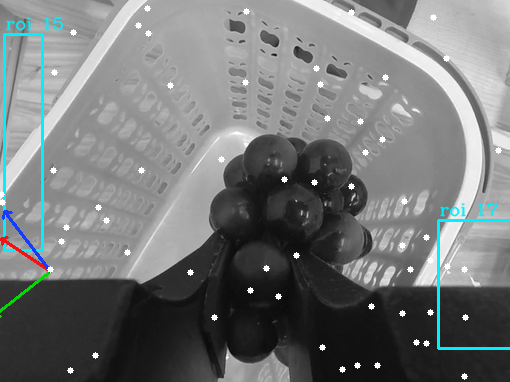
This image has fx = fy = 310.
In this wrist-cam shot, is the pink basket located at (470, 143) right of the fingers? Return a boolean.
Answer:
true
